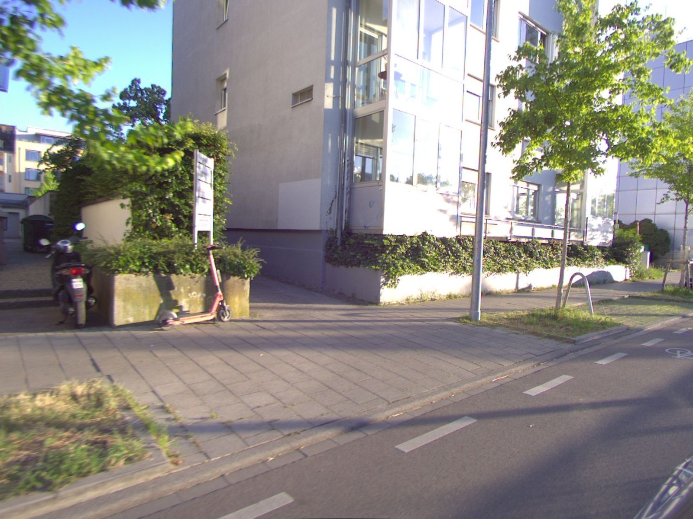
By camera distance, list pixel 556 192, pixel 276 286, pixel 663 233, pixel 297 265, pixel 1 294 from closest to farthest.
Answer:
pixel 1 294 < pixel 276 286 < pixel 297 265 < pixel 556 192 < pixel 663 233

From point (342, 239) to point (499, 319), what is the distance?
4.46m

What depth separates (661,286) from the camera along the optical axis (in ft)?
53.7

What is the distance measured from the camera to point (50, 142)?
11507 millimetres

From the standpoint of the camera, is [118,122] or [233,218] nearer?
[118,122]

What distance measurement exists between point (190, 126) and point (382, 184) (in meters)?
7.78

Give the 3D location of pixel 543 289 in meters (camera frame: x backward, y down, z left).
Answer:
(-13.53, 0.90, -6.19)

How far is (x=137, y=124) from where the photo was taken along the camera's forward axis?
261 cm

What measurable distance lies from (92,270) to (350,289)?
17.9 feet

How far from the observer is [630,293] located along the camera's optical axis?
13.7 metres

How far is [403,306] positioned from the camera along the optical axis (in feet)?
29.4

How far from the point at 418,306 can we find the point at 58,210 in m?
10.7

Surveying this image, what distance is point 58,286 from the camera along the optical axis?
5942 millimetres

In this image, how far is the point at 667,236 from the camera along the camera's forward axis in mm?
33213

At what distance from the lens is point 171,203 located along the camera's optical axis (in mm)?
8197

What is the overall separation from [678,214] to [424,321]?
3810cm

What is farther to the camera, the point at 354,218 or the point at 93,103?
the point at 354,218

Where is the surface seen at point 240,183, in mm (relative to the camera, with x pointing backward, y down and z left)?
(-14095, -2400, 3492)

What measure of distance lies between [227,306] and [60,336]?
2.16 meters

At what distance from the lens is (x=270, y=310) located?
25.9 feet

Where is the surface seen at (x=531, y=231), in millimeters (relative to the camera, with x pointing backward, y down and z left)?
(-14563, -912, -6247)

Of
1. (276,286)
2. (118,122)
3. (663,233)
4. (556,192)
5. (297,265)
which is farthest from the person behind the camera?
(663,233)

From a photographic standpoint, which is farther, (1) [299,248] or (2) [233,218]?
(2) [233,218]
